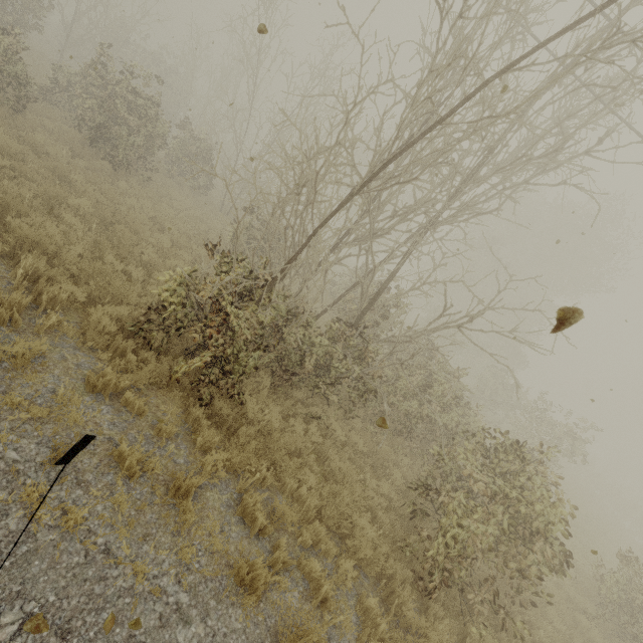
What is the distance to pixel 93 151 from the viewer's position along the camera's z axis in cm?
1202

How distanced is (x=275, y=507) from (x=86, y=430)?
2.86m

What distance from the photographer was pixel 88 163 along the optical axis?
36.6ft

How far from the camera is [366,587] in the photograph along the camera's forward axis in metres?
5.25

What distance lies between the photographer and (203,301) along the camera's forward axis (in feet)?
18.6

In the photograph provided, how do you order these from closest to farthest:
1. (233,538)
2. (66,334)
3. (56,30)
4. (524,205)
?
1. (233,538)
2. (66,334)
3. (524,205)
4. (56,30)

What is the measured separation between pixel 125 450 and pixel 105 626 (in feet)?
5.81

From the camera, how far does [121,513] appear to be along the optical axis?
150 inches

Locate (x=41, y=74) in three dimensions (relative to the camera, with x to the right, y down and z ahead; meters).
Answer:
(-14.09, -12.42, 16.19)

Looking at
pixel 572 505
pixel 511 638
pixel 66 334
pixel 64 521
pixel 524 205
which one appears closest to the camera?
pixel 64 521

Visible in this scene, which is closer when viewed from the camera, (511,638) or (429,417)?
(511,638)

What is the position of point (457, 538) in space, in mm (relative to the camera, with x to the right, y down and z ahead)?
(2293, 3646, 5414)

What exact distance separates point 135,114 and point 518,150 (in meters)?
14.0

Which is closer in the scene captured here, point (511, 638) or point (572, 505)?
point (572, 505)

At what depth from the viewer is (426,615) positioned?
5.38m

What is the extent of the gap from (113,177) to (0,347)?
32.9ft

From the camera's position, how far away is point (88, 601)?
3076mm

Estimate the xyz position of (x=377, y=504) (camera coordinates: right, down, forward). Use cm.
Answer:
(122, 401, 702)

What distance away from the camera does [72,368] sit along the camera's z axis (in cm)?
490

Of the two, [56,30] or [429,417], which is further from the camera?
[56,30]

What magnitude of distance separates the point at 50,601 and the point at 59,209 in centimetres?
815
